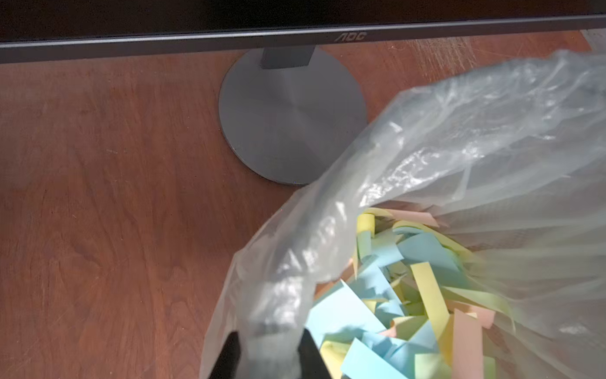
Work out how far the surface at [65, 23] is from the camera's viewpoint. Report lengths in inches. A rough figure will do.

6 in.

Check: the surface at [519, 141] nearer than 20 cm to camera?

Yep.

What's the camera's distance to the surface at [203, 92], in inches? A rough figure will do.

14 in.

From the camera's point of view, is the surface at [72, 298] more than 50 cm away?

Nope.

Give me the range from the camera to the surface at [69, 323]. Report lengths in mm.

268 mm.

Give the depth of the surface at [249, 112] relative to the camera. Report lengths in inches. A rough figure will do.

14 in.

